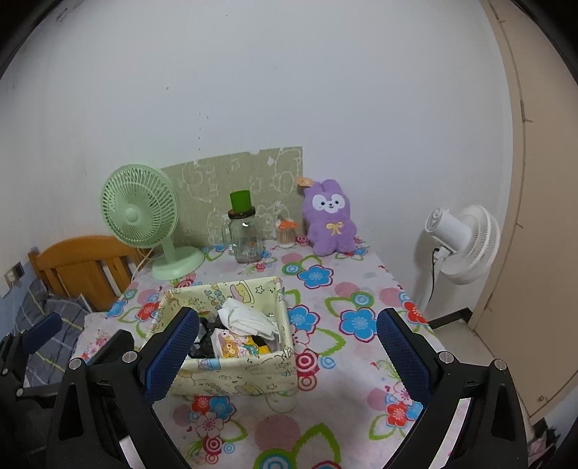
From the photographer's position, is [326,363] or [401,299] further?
[401,299]

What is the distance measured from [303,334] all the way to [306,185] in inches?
16.65

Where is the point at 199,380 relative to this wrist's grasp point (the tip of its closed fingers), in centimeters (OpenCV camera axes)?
(-11.1, 13.1, 9.8)

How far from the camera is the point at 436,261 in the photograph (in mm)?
628

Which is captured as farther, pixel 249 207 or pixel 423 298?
pixel 423 298

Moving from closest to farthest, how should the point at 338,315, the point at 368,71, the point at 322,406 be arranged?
the point at 322,406 < the point at 338,315 < the point at 368,71

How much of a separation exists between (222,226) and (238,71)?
1.593 ft

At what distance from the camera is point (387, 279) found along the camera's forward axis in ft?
1.513

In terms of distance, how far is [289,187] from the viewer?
2.126 feet

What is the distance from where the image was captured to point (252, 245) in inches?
22.43

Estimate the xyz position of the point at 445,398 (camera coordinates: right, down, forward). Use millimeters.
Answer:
(48, 46, 42)

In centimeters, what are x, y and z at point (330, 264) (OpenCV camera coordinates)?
(10.5, 4.4, 54.3)

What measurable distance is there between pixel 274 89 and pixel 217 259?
1.702 feet

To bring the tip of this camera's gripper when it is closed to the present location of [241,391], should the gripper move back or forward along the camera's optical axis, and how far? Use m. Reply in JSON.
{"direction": "forward", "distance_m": 0.117}

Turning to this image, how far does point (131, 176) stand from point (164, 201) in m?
0.099

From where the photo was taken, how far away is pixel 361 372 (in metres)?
0.273

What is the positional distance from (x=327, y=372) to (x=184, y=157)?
25.61 inches

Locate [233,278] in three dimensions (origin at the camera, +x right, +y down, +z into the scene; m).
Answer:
(-0.132, 0.076, 0.529)

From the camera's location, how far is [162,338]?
0.077 meters

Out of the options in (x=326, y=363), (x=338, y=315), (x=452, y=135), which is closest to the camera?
(x=326, y=363)

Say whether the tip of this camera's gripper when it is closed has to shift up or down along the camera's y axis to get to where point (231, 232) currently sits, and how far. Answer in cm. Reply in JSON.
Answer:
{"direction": "up", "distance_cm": 7.3}

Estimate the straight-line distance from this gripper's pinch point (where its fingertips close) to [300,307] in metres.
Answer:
0.298

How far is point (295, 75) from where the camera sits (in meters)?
0.497

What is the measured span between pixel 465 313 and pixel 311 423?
1413mm

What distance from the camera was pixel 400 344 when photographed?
0.079m

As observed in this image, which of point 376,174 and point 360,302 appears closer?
point 360,302

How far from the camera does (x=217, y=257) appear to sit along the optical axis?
0.634 metres
